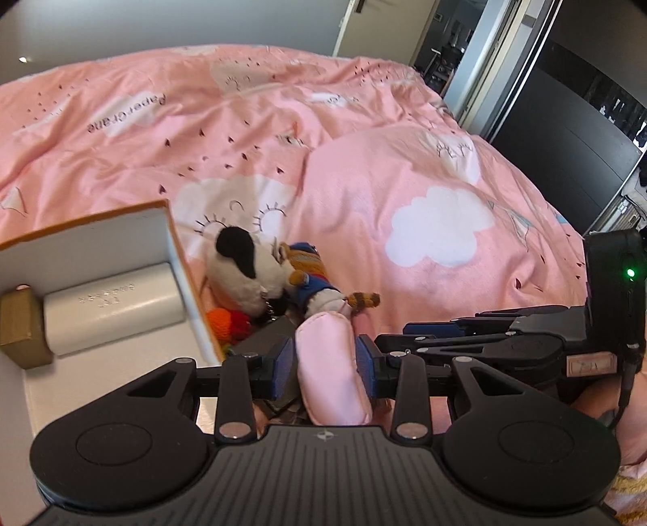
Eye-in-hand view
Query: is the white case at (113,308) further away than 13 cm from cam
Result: Yes
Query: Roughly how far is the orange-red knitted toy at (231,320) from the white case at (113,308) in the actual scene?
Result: ~12.3 cm
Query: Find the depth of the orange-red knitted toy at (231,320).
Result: ~27.4 cm
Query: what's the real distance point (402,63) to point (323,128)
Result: ~200.9 cm
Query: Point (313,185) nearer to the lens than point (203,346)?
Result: No
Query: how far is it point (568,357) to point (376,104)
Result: ~85.4 cm
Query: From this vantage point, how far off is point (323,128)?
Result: ~58.6 cm
